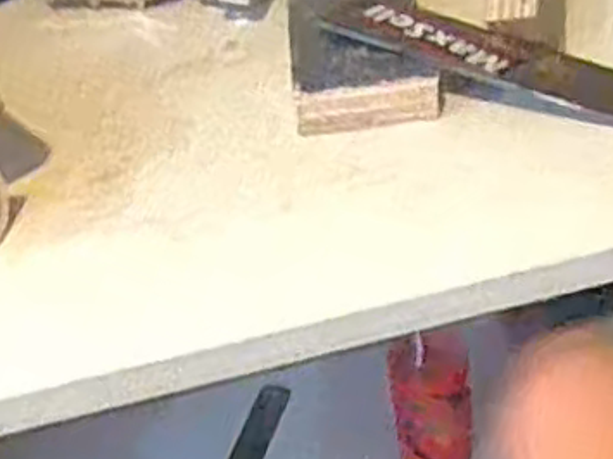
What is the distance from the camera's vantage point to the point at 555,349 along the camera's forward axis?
0.344 metres

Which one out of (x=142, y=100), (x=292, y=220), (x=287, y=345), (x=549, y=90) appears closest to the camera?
(x=287, y=345)

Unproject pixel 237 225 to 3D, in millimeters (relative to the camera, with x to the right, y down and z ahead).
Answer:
(-25, -2, 367)

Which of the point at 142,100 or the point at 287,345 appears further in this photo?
the point at 142,100

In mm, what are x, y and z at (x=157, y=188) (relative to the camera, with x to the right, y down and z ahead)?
(-57, -15, 392)

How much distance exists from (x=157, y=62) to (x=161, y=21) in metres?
0.051

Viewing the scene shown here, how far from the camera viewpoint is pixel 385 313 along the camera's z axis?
322mm

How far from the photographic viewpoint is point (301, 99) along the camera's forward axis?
0.403 m

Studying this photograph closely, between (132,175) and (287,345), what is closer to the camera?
(287,345)

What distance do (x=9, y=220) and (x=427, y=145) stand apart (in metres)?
0.160

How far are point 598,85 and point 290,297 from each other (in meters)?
0.162

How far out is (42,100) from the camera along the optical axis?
457mm

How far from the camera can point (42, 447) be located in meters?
0.791

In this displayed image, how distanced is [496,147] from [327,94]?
71 millimetres

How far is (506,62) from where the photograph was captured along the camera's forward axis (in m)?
0.409

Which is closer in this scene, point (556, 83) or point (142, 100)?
point (556, 83)

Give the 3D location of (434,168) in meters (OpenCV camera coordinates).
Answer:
(0.048, -0.023, 0.376)

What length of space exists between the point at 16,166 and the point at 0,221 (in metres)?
0.039

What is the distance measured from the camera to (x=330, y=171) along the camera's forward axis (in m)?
0.385

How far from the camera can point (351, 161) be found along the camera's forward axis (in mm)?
387

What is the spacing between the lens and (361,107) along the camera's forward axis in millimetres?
403

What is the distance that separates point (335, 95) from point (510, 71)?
71mm

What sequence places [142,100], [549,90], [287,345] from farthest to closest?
[142,100], [549,90], [287,345]
